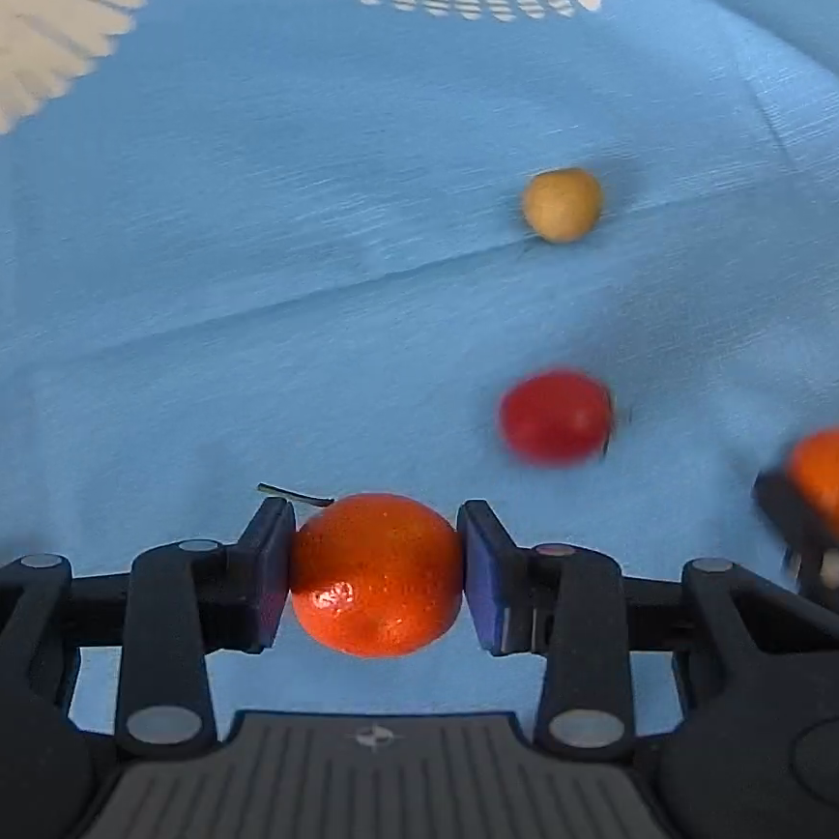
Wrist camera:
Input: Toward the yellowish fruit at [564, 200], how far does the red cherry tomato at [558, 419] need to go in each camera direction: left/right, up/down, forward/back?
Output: 1.0 centimeters to the right, 6.8 centimeters up and 3.1 centimeters forward
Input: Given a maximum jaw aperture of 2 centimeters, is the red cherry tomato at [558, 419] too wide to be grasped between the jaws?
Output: Yes
